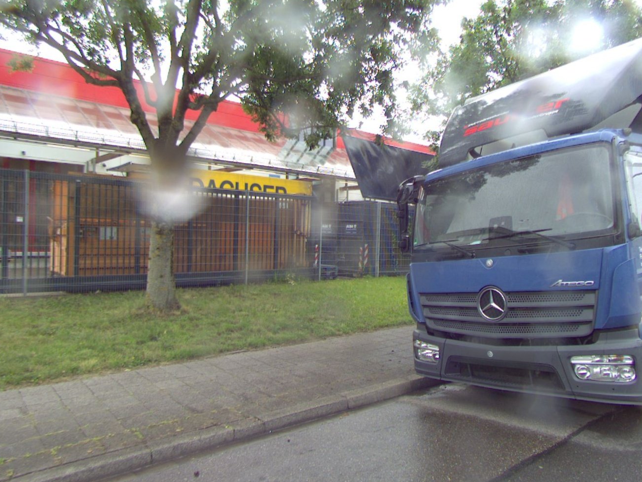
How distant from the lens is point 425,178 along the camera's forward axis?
5.38 m

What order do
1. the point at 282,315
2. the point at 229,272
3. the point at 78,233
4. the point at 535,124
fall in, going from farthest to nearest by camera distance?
the point at 229,272 → the point at 78,233 → the point at 282,315 → the point at 535,124

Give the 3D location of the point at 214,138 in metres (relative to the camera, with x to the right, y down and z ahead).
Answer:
(-6.31, -5.88, 28.90)

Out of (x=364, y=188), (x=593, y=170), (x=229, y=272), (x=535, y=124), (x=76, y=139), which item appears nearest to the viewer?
(x=535, y=124)

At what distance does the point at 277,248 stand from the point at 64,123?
1506 centimetres

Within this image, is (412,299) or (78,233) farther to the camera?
(78,233)

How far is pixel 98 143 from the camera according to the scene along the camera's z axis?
19195 millimetres

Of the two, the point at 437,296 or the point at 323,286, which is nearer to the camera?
the point at 437,296

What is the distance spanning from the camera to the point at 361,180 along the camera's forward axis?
16919 millimetres

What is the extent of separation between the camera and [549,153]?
433 cm

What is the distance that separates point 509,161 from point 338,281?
978 centimetres

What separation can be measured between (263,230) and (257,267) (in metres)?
1.01

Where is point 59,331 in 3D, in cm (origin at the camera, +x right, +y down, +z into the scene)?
(-372, 124, 689)

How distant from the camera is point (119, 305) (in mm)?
8830

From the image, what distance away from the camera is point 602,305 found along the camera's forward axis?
3.85m

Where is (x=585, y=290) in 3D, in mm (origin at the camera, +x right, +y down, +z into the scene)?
(2104, 382, 3906)

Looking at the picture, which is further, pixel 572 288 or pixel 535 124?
pixel 535 124

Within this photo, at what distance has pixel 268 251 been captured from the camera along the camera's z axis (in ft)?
45.9

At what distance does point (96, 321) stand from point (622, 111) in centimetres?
755

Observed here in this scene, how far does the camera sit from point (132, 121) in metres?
8.24

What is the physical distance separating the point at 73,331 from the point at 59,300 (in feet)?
8.77

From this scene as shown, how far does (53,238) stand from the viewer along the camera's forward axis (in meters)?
11.5

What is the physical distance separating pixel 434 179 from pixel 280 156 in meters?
26.3
